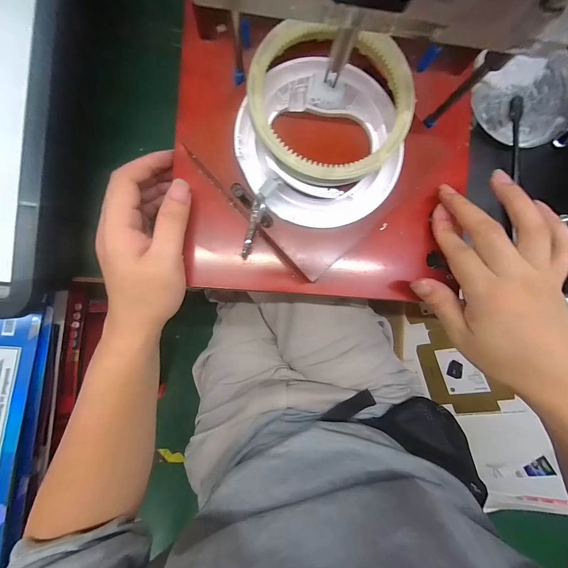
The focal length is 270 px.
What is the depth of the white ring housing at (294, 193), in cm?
21.8
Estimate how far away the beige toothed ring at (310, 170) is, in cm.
20.5
